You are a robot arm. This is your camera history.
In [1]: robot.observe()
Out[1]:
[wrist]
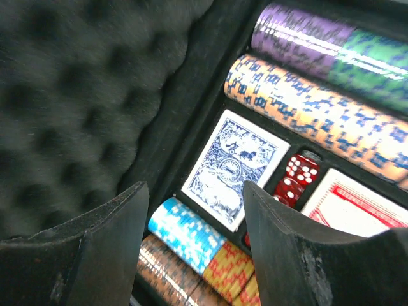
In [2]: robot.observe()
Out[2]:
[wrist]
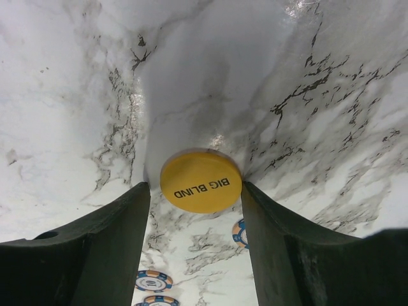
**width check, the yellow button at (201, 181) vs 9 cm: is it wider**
No.

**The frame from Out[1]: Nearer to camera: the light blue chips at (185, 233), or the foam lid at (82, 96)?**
The foam lid.

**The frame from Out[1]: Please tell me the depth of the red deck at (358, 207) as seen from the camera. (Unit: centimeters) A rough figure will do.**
17 cm.

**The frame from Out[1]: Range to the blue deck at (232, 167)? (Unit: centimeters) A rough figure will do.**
22 cm.

